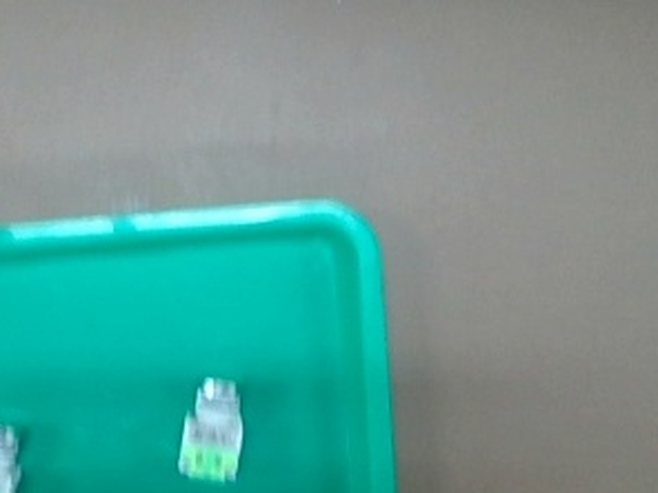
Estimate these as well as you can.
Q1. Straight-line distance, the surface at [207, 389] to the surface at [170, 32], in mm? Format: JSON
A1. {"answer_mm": 228}

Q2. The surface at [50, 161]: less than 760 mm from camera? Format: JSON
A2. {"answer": true}

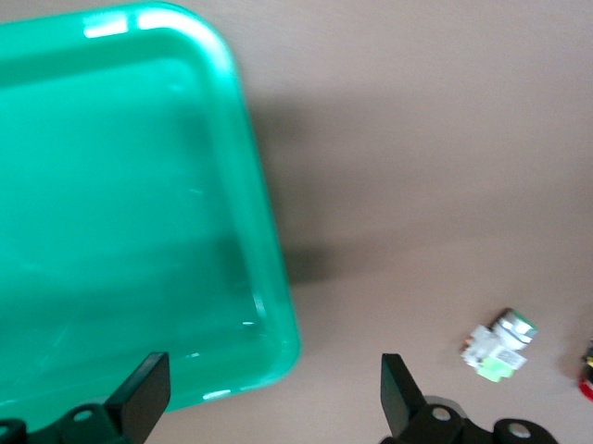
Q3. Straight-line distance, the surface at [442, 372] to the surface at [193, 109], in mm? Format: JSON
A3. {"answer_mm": 328}

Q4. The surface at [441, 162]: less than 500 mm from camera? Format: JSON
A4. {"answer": true}

